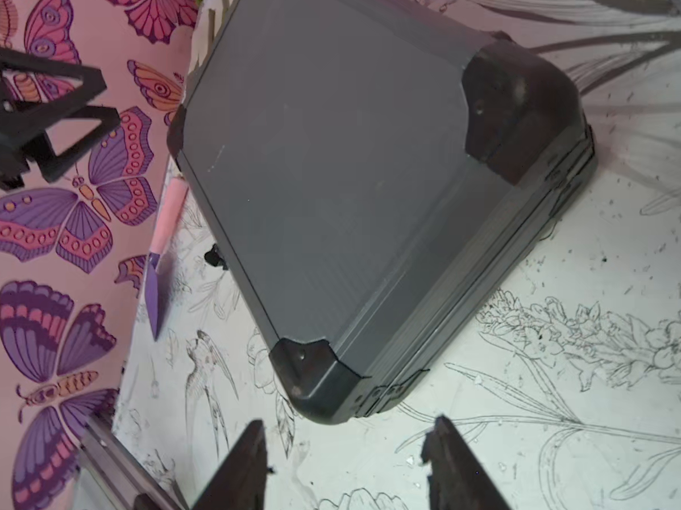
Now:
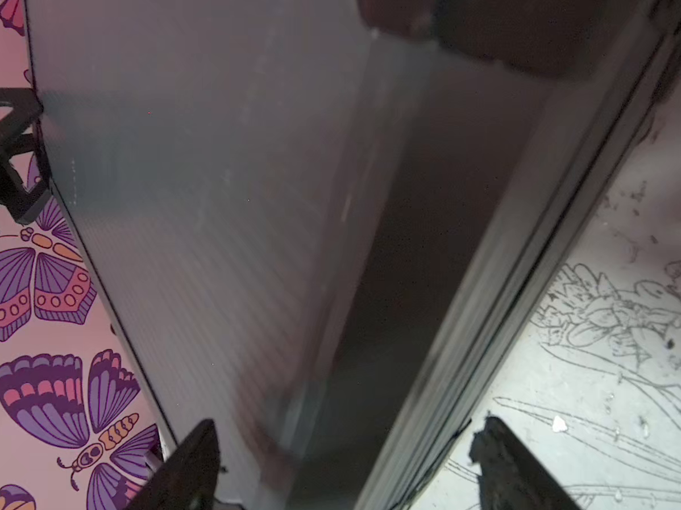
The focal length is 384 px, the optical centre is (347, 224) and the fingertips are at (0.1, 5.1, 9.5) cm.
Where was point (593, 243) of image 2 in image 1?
[516, 281]
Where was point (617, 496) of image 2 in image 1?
[499, 422]
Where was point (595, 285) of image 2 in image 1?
[513, 303]
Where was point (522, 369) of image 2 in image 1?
[465, 346]
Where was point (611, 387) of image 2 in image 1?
[509, 359]
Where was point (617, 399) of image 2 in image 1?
[511, 365]
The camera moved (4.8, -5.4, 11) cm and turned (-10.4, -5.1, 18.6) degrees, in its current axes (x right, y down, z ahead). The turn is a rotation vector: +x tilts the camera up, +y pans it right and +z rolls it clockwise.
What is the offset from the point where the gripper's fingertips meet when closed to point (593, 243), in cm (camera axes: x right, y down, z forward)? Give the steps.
Same point in image 1: (516, 281)
Lens distortion: small
With the camera's turn undone = (516, 281) rotated by (10.4, 5.1, -18.6) degrees = (557, 148)
Shift in y = 148 - 243 = -95 px
Pixels from centre = 148 - 224 = -76 px
Depth = (focal length * move down - pixels from centre * move ahead) / shift = (384 * (-5.4) - (-76) * 11) / (-95) = (-2073.6 - (-836)) / (-95) = -1237.6 / (-95) = 13.0 cm
Right of the camera = (x - centre x) * depth / focal length = (593 - 347) * 13.0 / 384 = 8.3 cm
Down from the camera = (y - centre y) * depth / focal length = (243 - 224) * 13.0 / 384 = 0.6 cm
From the fingertips = (right, down, depth) - fingertips = (8.3, 0.6, 13.0) - (0.1, 5.1, 9.5) = (8.2, -4.5, 3.5) cm
Would closing now pinch that exact spot? no
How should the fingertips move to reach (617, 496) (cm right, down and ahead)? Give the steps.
Same point in image 1: (499, 422)
Lens distortion: small
With the camera's turn undone = (499, 422) rotated by (10.4, 5.1, -18.6) degrees = (573, 287)
Shift in y = 287 - 496 = -209 px
Pixels from centre = 287 - 224 = 63 px
Depth = (focal length * move down - pixels from centre * move ahead) / shift = (384 * (-5.4) - 63 * 11) / (-209) = (-2073.6 - 693) / (-209) = -2766.6 / (-209) = 13.2 cm
Right of the camera ~ 9.3 cm
Down from the camera ~ 8.8 cm
From the fingertips = (right, down, depth) - fingertips = (9.3, 8.8, 13.2) - (0.1, 5.1, 9.5) = (9.2, 3.7, 3.7) cm
Would closing now pinch that exact spot? no
